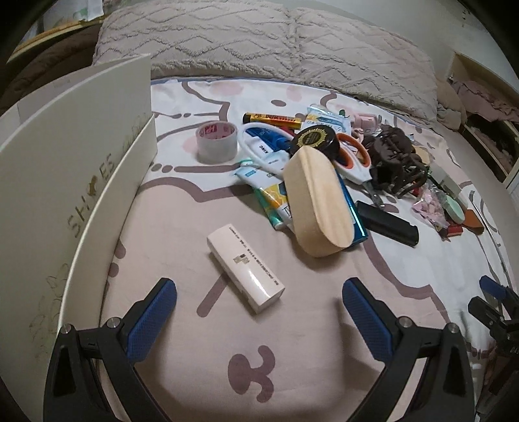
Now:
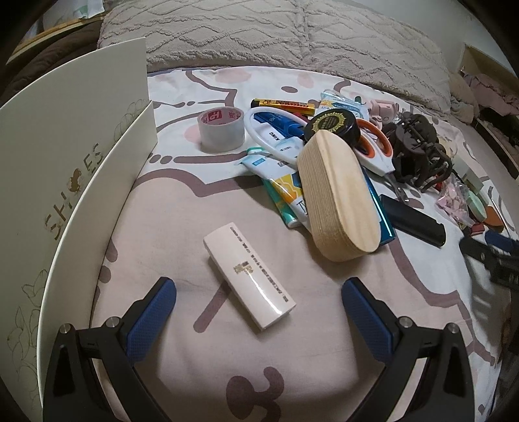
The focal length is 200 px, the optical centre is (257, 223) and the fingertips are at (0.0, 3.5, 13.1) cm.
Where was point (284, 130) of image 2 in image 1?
[273, 143]
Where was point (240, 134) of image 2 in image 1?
[233, 147]
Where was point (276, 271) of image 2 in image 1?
[267, 263]
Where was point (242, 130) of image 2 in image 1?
[235, 144]
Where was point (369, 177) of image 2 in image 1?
[347, 185]
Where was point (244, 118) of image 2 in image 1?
[237, 133]
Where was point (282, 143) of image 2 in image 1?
[270, 156]
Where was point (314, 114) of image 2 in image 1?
[300, 128]
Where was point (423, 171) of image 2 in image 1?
[399, 179]
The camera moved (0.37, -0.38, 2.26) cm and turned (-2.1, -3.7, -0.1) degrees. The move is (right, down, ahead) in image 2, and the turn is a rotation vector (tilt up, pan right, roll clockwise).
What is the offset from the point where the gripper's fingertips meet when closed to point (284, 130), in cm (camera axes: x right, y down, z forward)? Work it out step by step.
In image 1: (273, 143)
Lens distortion: small
Corrected for the turn = (273, 143) rotated by (2.1, 3.7, 0.1) degrees = (287, 134)
Disparity in y = 134 − 130 = 4 px, too small to triangulate
Depth by eye ≈ 17.9 cm
Right of the camera ≈ 2.7 cm
Down from the camera ≈ -9.1 cm
From the fingertips = (right, down, depth) − fingertips = (2.7, -9.1, 17.9) − (0.0, 3.5, 13.1) = (2.7, -12.6, 4.8) cm
Between the fingers? no
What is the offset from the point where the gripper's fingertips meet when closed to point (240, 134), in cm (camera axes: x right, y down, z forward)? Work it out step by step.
In image 1: (233, 147)
Lens distortion: small
Corrected for the turn = (233, 147) rotated by (2.1, 3.7, 0.1) degrees = (246, 139)
Disparity in x = 246 − 240 = 6 px, too small to triangulate
Depth by eye ≈ 16.4 cm
Right of the camera ≈ -1.5 cm
Down from the camera ≈ -7.9 cm
From the fingertips = (right, down, depth) − fingertips = (-1.5, -7.9, 16.4) − (0.0, 3.5, 13.1) = (-1.5, -11.4, 3.3) cm
Between the fingers? no
